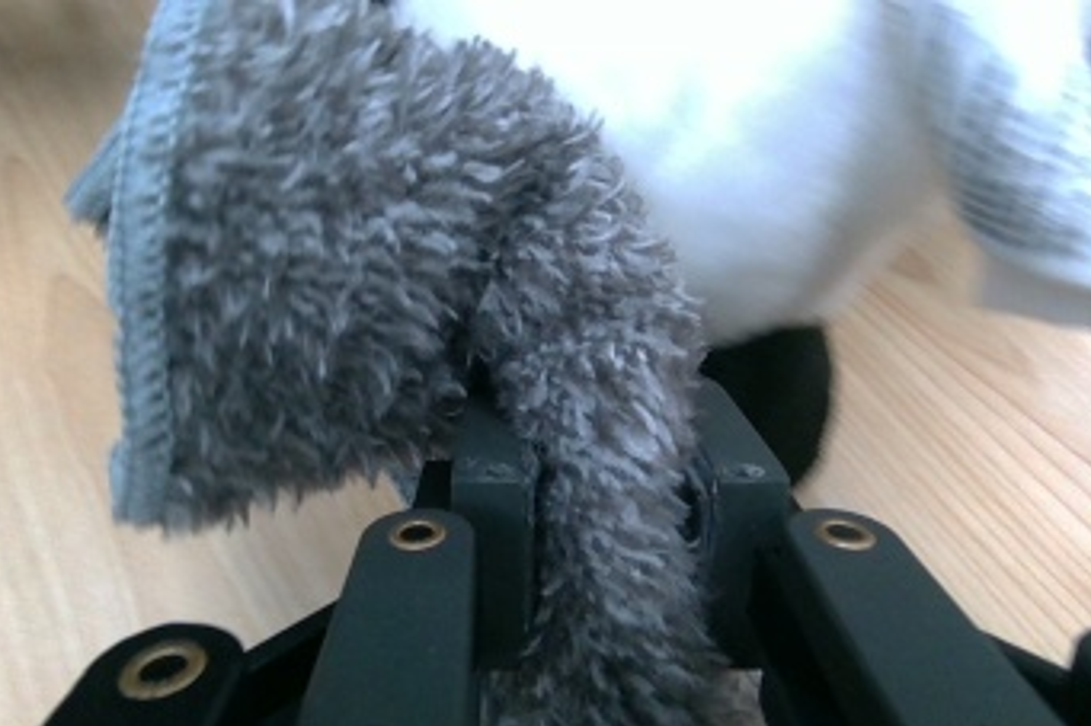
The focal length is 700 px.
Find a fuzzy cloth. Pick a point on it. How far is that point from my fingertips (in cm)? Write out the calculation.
Where the fingertips would meet: at (587, 423), depth ≈ 11.2 cm
Fuzzy cloth: at (356, 199), depth ≈ 7.9 cm
Ahead = object depth − fingertip depth = 7.9 − 11.2 = -3.3 cm
Right of the fingertips ≈ -2.9 cm
Down from the fingertips ≈ -2.7 cm
Distance = √(ahead² + right² + down²) = √((-3.3)² + (-2.9)² + (-2.7)²) = 5.2 cm
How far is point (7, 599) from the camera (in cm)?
17.7
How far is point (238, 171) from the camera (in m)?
0.076
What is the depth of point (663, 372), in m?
0.083
